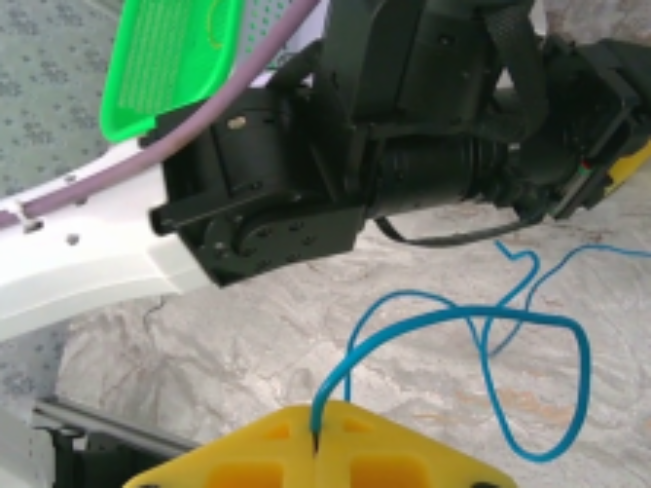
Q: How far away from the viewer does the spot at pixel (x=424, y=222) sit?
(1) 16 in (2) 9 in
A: 1
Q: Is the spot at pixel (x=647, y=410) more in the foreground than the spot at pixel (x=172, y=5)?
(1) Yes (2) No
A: 1
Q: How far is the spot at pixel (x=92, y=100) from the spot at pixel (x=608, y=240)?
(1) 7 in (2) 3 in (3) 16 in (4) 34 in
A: 4
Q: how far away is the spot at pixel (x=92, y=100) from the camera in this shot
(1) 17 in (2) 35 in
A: 2
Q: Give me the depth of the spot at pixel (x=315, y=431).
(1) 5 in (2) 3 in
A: 2
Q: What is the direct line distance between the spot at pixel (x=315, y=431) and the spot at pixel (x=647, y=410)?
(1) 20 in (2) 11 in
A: 2
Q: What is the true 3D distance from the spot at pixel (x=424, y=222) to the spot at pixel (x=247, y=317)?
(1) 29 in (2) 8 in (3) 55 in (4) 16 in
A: 2
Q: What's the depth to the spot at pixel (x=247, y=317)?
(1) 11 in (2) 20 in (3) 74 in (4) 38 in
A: 2
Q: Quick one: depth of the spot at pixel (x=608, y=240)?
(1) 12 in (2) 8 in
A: 1
